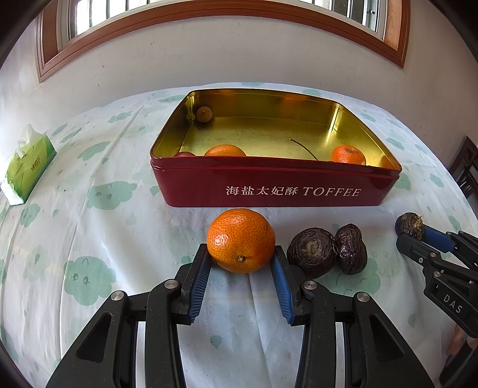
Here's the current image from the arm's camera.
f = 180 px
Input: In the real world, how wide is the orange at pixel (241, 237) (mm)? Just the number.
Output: 40
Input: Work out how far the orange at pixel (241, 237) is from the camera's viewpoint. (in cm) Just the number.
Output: 9.9
